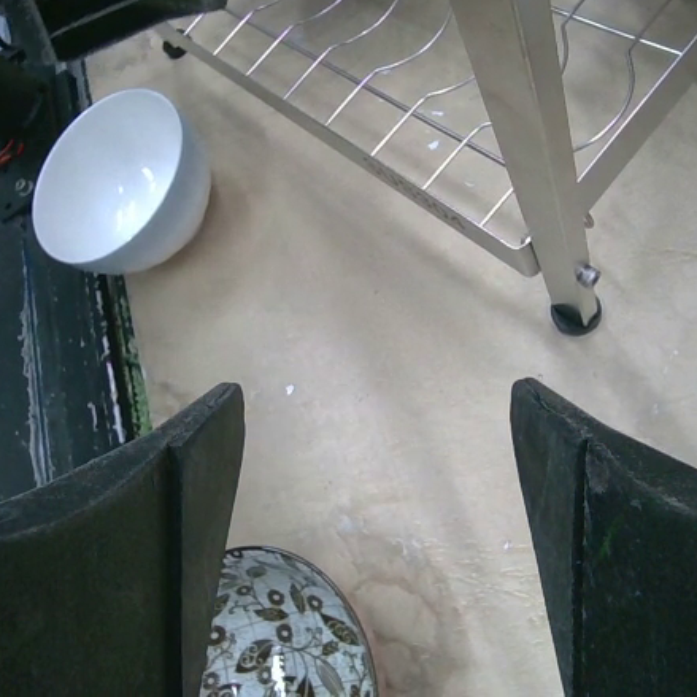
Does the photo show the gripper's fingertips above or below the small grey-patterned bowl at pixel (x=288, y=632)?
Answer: In the photo, the gripper's fingertips are above the small grey-patterned bowl at pixel (x=288, y=632).
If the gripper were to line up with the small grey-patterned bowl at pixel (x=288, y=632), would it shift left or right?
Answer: Measured against the claw, the small grey-patterned bowl at pixel (x=288, y=632) lies left.
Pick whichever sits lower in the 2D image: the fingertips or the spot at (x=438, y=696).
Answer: In the 2D image, the spot at (x=438, y=696) appears lower than the fingertips.
